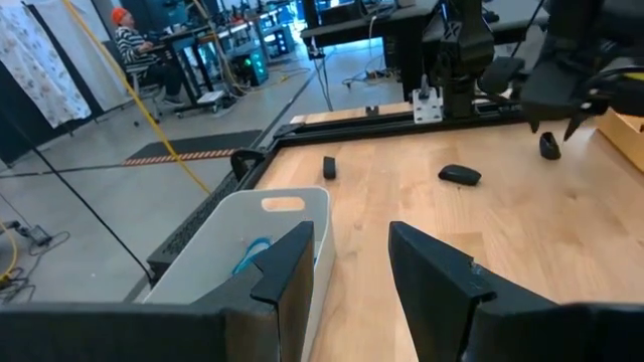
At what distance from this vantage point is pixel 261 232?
0.431m

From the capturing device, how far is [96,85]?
4710 mm

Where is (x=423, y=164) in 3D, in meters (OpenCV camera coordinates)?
(0.159, -0.032, 0.525)

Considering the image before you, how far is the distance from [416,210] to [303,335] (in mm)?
372

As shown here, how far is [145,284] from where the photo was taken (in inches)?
67.01

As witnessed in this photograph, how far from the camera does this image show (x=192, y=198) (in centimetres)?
234.6

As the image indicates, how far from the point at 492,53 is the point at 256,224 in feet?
1.483

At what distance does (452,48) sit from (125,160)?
3622mm

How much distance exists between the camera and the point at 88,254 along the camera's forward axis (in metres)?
2.049

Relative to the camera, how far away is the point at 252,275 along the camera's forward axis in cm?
6.9

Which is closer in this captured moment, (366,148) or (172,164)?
(366,148)

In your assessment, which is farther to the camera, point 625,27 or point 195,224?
point 195,224

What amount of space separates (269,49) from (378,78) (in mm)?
2256

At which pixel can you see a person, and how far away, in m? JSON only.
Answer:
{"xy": [128, 45], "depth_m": 3.756}

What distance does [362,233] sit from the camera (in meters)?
0.418

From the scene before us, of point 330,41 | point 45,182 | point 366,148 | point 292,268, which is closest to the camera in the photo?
point 292,268

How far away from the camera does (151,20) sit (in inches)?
151.26

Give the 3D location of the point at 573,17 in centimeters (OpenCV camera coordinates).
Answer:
(25.9, -17.4, 33.6)
